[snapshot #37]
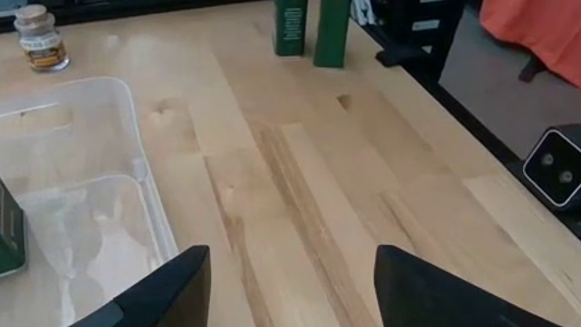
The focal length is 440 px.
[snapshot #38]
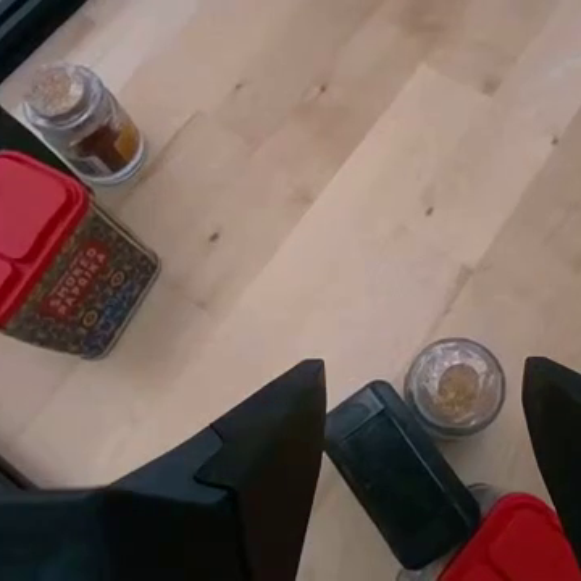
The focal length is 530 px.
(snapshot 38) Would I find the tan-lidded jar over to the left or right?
Right
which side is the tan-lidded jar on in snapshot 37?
Left
